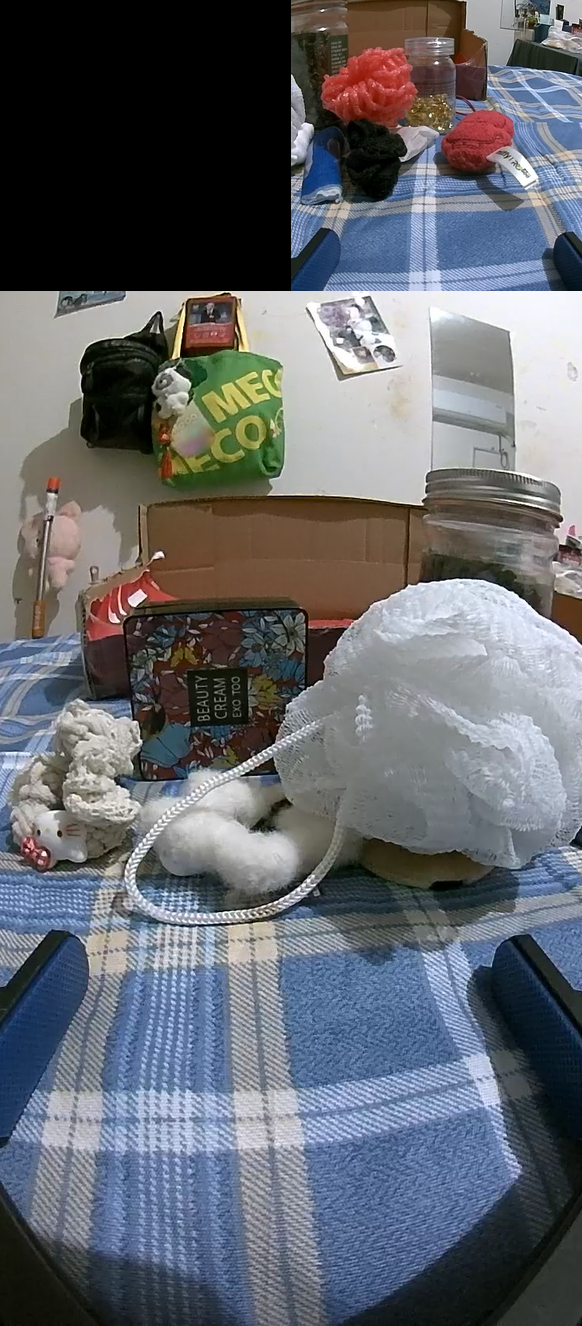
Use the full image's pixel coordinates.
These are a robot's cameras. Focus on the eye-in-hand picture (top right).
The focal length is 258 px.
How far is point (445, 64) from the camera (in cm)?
19.5
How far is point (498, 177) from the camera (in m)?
0.162
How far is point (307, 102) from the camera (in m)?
0.174
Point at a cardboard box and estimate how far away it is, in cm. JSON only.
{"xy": [412, 19], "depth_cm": 46.9}
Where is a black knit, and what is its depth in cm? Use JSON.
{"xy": [372, 158], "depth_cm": 12.8}
